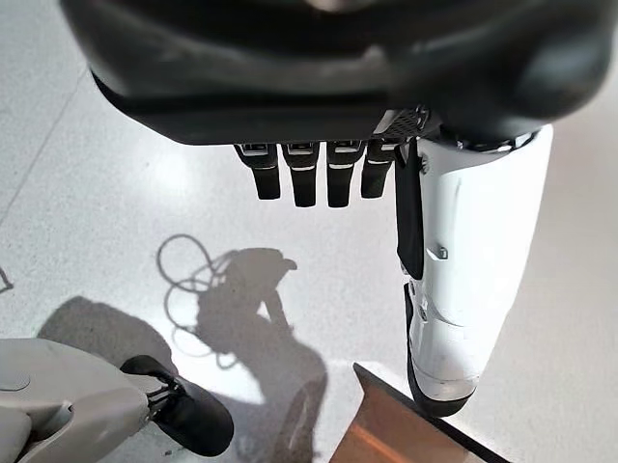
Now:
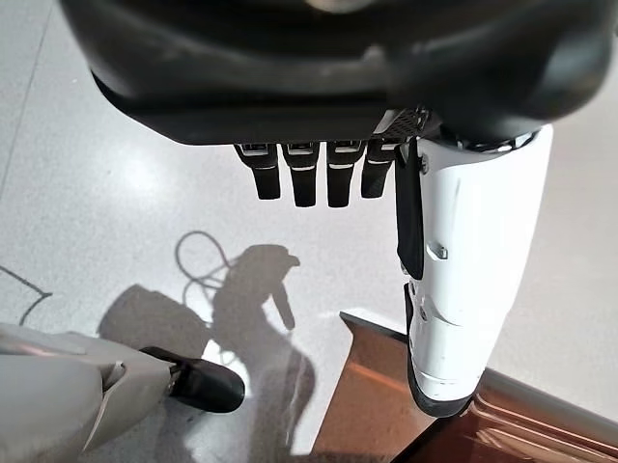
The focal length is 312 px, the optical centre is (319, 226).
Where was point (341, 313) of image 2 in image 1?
[354, 365]
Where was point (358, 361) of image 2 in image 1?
[365, 425]
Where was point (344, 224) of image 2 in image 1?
[375, 266]
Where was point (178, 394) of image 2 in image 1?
[161, 419]
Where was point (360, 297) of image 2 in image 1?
[379, 351]
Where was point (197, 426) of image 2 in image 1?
out of view
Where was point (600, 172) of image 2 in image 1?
out of view
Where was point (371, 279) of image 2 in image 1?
[394, 332]
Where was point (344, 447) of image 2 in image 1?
out of view
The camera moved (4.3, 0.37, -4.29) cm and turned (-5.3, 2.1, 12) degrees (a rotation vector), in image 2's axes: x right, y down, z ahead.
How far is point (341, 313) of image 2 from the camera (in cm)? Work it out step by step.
Same point in image 1: (354, 365)
Lens distortion: small
Corrected for the turn = (354, 365) rotated by (5.3, -2.1, -12) degrees = (366, 323)
Parallax in x = 366 - 341 = 25 px
Pixels from centre = 366 - 319 = 47 px
Depth = (focal length * move right - pixels from centre * move ahead) / parallax = (312 * 4.3 - 47 * (-4.29)) / 25 = (1341.6 - (-201.63)) / 25 = 1543.23 / 25 = 61.7 cm
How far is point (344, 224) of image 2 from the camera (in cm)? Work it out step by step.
Same point in image 1: (375, 266)
Lens distortion: small
Corrected for the turn = (375, 266) rotated by (5.3, -2.1, -12) degrees = (367, 226)
Parallax in x = 367 - 344 = 23 px
Pixels from centre = 367 - 319 = 48 px
Depth = (focal length * move right - pixels from centre * move ahead) / parallax = (312 * 4.3 - 48 * (-4.29)) / 23 = (1341.6 - (-205.92)) / 23 = 1547.52 / 23 = 67.3 cm
